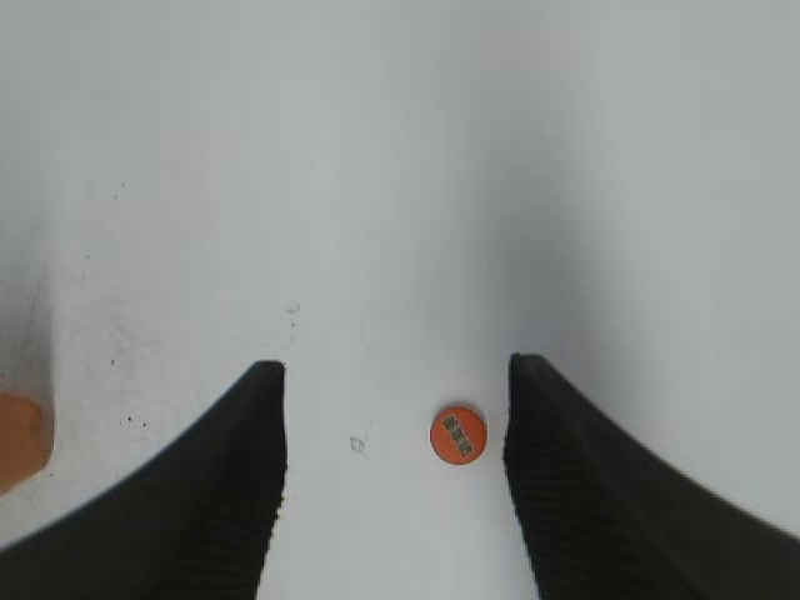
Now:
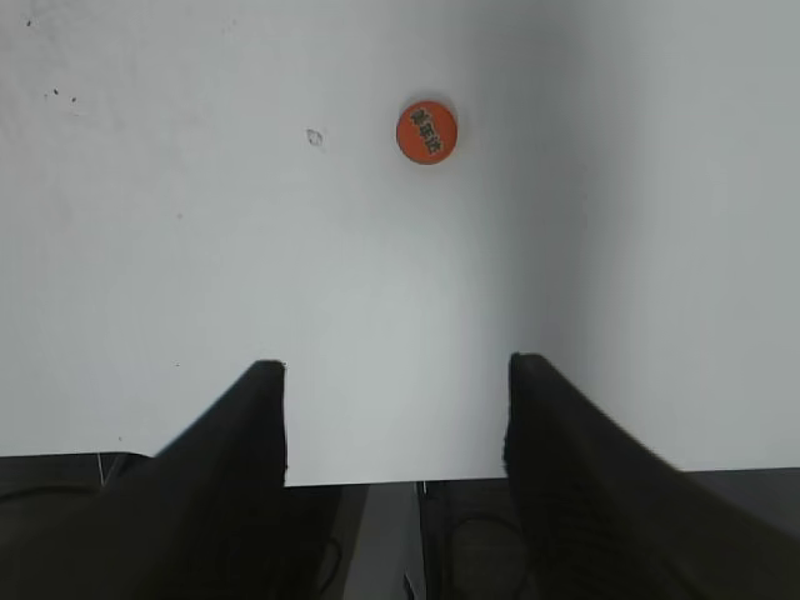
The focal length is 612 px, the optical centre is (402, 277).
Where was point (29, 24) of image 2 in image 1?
[113, 363]
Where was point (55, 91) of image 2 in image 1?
[129, 418]
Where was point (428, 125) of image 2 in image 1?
[458, 430]
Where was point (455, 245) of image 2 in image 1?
[497, 544]
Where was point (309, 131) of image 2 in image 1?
[352, 439]
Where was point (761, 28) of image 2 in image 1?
[748, 325]
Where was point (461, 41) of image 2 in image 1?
[481, 353]
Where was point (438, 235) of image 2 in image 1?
[478, 534]
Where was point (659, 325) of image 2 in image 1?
out of view
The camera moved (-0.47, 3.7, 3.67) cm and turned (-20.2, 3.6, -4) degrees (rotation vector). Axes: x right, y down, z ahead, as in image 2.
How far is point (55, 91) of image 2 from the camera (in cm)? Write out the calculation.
Same point in image 1: (129, 418)
Lens distortion: small
Without the rotation = (129, 418) rotated by (20.2, -3.6, 4) degrees = (83, 179)
Parallax in y = 179 − 91 = 88 px
Pixels from centre = 179 − 277 = -98 px
Depth = (focal length × move down − pixels from centre × move ahead) ÷ parallax = (612 × 3.7 − (-98) × 3.67) ÷ 88 = (2264.4 − (-359.66)) ÷ 88 = 2624.06 ÷ 88 = 29.8 cm
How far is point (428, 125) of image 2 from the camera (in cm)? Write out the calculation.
Same point in image 1: (458, 430)
Lens distortion: small
Without the rotation = (458, 430) rotated by (20.2, -3.6, 4) degrees = (415, 213)
Parallax in y = 213 − 125 = 88 px
Pixels from centre = 213 − 277 = -64 px
Depth = (focal length × move down − pixels from centre × move ahead) ÷ parallax = (612 × 3.7 − (-64) × 3.67) ÷ 88 = (2264.4 − (-234.88)) ÷ 88 = 2499.28 ÷ 88 = 28.4 cm
